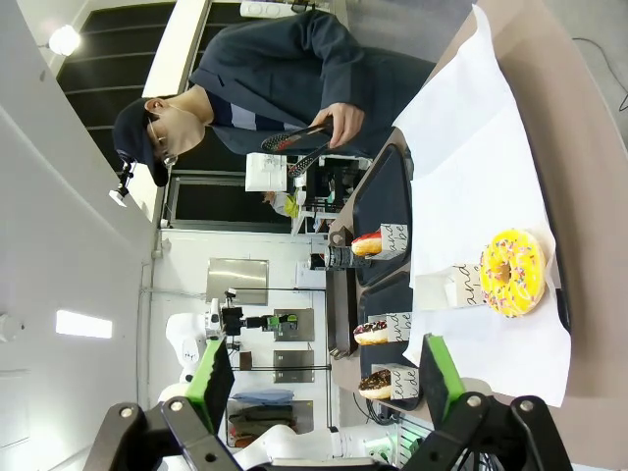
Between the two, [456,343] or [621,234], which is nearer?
[621,234]

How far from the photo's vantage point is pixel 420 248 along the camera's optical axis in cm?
54.5

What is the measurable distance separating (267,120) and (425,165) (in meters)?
0.432

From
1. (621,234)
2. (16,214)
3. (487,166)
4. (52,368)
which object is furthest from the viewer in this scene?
(52,368)

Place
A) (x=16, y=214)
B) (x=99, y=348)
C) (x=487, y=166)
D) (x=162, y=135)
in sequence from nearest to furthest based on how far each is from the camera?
(x=487, y=166) < (x=162, y=135) < (x=16, y=214) < (x=99, y=348)

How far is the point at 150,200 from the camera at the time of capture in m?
3.647

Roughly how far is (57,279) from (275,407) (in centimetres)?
253.8

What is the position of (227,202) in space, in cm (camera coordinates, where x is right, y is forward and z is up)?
(-103.2, 409.2, 47.0)

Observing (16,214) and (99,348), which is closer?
(16,214)

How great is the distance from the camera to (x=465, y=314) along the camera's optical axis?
1.382 ft

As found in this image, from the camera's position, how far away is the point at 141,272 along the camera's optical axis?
338.1cm

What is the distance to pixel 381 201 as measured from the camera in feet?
2.664

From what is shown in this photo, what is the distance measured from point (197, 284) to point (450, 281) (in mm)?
3676

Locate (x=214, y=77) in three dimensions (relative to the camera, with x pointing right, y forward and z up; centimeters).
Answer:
(-23.3, 74.3, 38.4)

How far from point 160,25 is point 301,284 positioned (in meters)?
3.635

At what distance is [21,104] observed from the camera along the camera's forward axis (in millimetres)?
1418

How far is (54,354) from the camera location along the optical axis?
5.993 ft

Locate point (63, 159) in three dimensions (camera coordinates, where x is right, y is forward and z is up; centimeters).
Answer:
(-172.6, 196.6, 57.0)

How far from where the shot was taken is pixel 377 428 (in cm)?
100.1

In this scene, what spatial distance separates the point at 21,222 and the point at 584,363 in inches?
93.73

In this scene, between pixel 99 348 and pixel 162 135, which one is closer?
pixel 162 135

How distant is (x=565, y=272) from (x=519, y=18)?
1.011 feet

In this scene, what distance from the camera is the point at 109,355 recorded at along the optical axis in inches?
102.40
